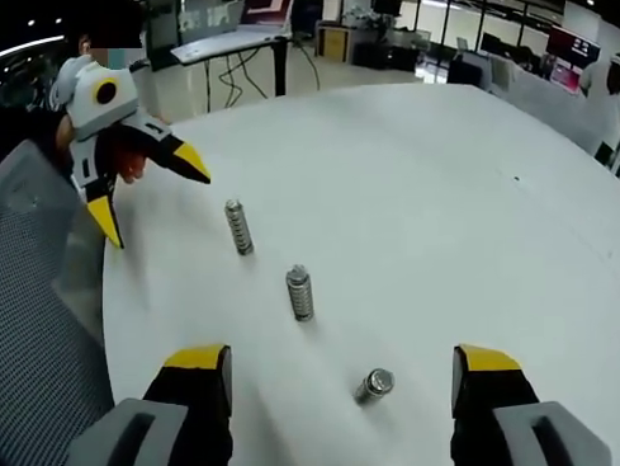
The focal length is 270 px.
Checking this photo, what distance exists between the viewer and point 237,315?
0.206 metres

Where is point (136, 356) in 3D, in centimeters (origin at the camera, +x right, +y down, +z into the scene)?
(-14.9, 10.2, 17.5)

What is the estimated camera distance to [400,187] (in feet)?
1.061

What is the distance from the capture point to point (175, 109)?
7.657ft

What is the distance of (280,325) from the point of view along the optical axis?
199mm

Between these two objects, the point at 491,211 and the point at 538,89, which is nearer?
the point at 491,211

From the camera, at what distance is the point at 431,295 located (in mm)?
211

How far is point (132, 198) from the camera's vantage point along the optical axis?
12.99 inches

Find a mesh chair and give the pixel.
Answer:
(19,315)

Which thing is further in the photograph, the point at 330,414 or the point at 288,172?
the point at 288,172

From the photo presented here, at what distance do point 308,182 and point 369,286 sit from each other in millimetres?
164

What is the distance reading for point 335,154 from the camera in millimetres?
384

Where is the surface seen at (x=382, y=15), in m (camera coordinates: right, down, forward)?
(1.142, -3.727, 3.366)

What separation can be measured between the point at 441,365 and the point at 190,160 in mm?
276

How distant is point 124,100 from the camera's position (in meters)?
0.201

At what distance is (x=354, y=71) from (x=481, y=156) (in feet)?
13.198

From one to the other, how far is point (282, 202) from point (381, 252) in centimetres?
12.6

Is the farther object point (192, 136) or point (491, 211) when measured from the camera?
point (192, 136)
